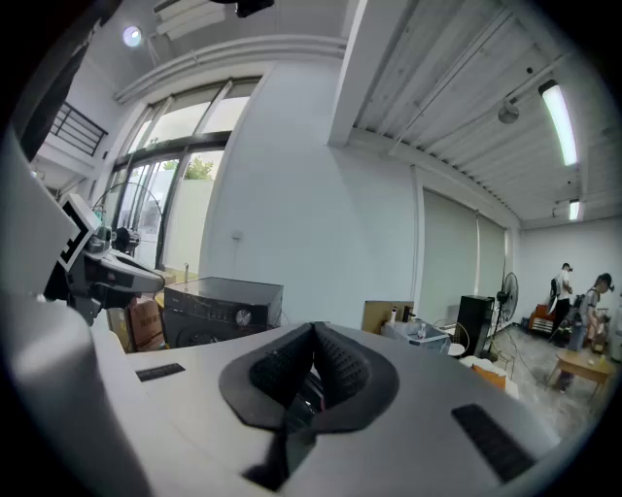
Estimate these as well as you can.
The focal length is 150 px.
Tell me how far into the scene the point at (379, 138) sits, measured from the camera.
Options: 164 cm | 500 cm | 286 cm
164 cm
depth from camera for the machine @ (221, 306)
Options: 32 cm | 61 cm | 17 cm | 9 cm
61 cm
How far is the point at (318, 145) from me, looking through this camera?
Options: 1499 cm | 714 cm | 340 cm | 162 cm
162 cm
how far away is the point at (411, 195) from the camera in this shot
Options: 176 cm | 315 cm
176 cm
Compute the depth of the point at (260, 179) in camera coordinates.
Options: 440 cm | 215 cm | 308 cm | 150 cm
150 cm
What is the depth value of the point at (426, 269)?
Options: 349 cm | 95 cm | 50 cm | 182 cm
182 cm
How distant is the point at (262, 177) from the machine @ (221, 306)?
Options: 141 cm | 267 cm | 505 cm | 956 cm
141 cm
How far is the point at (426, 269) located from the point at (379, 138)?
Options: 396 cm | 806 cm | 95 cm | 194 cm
194 cm
